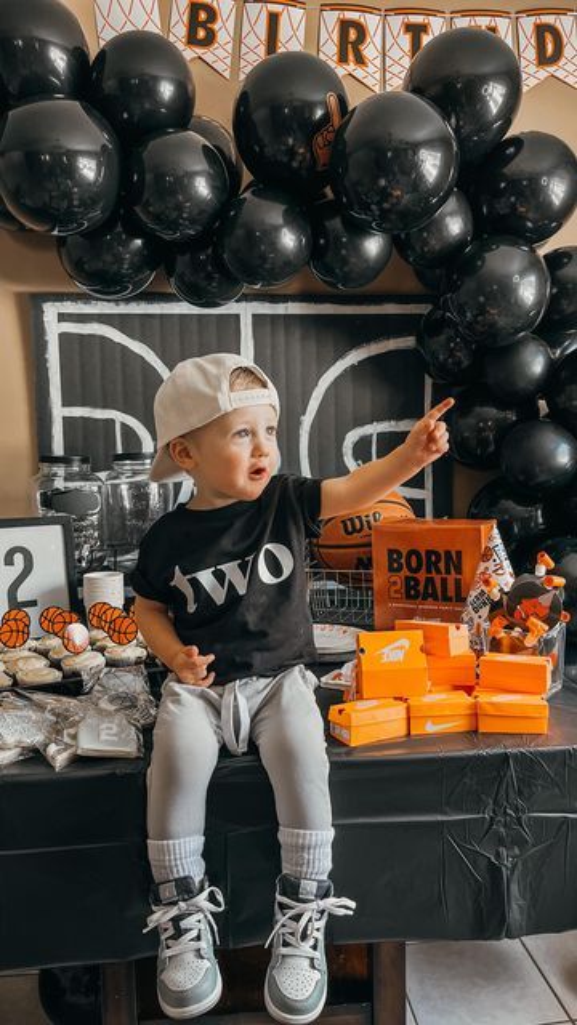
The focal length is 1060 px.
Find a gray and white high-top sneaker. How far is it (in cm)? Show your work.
Location: (186, 945)
Opposite edges: (183, 876), (189, 1017)
Size in the image = √((189 - 183)² + (1017 - 876)²) = 141 px
Actual size ≈ 16.5 cm
Distance from the camera = focal length × actual size / size in the image = 1060 × 16.5 / 141 = 124.0 cm
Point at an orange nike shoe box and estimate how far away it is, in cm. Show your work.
Location: (369, 721)
Opposite edges: (329, 724), (407, 718)
Size in the image = √((407 - 329)² + (724 - 718)²) = 78 px
Actual size ≈ 10.1 cm
Distance from the camera = focal length × actual size / size in the image = 1060 × 10.1 / 78 = 137.3 cm
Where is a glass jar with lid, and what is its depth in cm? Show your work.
Location: (132, 505)
Opposite edges: (121, 567), (141, 452)
Size in the image = √((141 - 121)² + (567 - 452)²) = 117 px
Actual size ≈ 21.6 cm
Distance from the camera = focal length × actual size / size in the image = 1060 × 21.6 / 117 = 195.7 cm
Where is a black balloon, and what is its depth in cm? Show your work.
Location: (289, 120)
Opposite edges: (282, 186), (295, 52)
Size in the image = √((295 - 282)² + (186 - 52)²) = 135 px
Actual size ≈ 20.7 cm
Distance from the camera = focal length × actual size / size in the image = 1060 × 20.7 / 135 = 162.5 cm
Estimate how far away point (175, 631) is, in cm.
143.5
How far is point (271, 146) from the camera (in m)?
1.63
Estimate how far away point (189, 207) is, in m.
1.60
